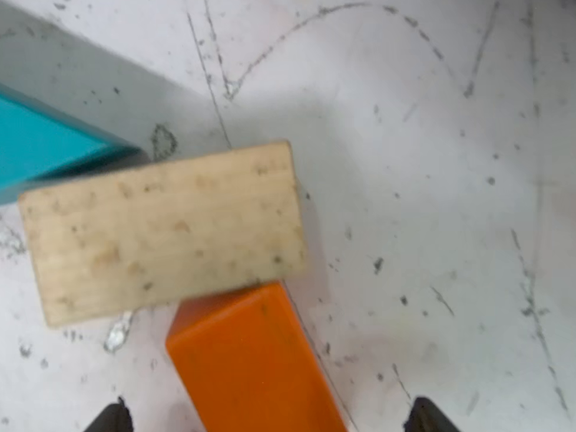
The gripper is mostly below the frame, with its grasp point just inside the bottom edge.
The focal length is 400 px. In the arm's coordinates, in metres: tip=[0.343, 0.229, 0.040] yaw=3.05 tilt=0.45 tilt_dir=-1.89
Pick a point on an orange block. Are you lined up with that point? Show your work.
Orange block: at (241, 344)
Spot straight below the gripper: (266, 428)
Gap right in the image ≈ -0.006 m
Gap up in the image ≈ 0.020 m
Image right, in the arm's axes = (cos(yaw), sin(yaw)) = (cos(3.05), sin(3.05)) = (-0.996, 0.091)
Image up, in the arm's axes = (-sin(yaw), cos(yaw)) = (-0.091, -0.996)
Move = gap right × image right + gap up × image up = -0.006 × (-0.996, 0.091) + 0.020 × (-0.091, -0.996) = (0.004, -0.020) m
Goal = tip + move = (0.343, 0.229) + (0.004, -0.020) = (0.347, 0.209) m
Length of the move = √(0.004² + (-0.020)²) = 0.02040 m
Lined up (within 0.02 m)? 0.02040 ≥ 0.02, so no
